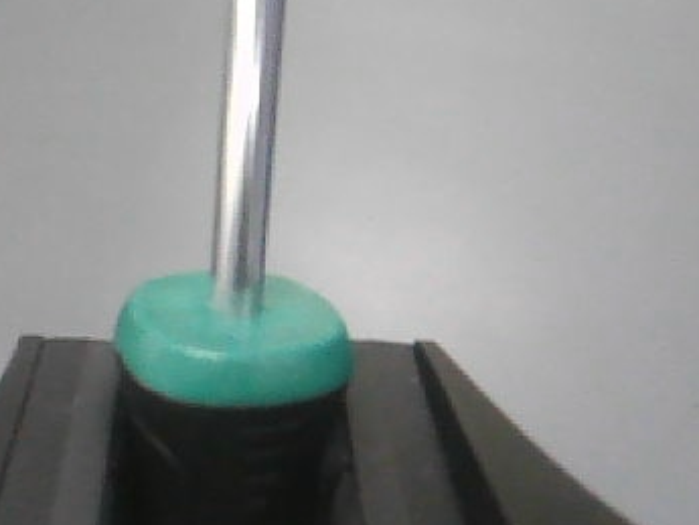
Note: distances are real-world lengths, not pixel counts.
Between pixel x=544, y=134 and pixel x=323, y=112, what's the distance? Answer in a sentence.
I'd say 0.36 m.
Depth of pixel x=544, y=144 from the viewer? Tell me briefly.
Looks like 1.66 m.
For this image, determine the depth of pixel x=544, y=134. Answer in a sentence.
Pixel x=544, y=134 sits about 1.68 m away.
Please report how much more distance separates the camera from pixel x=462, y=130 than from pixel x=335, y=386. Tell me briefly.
About 1.57 m further away.
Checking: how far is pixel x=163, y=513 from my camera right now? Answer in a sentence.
Its depth is about 0.10 m.
